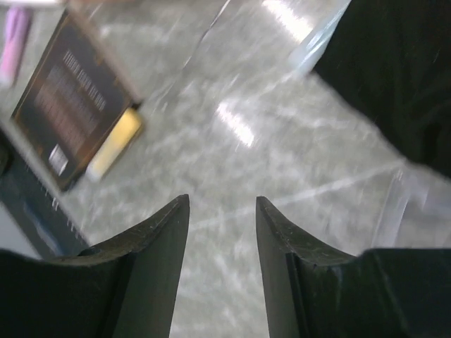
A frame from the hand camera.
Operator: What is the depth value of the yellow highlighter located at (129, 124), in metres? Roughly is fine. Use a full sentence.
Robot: The camera is separated from the yellow highlighter located at (129, 124) by 0.32 metres.
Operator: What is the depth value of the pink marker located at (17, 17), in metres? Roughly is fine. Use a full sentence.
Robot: The camera is separated from the pink marker located at (17, 17) by 0.37 metres.
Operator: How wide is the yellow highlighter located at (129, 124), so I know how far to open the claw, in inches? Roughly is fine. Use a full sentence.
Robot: To grasp the yellow highlighter located at (129, 124), the gripper must open about 1 inch.
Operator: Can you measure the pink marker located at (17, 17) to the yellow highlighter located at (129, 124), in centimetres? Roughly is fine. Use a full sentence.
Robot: The real-world distance between the pink marker located at (17, 17) and the yellow highlighter located at (129, 124) is approximately 24 centimetres.
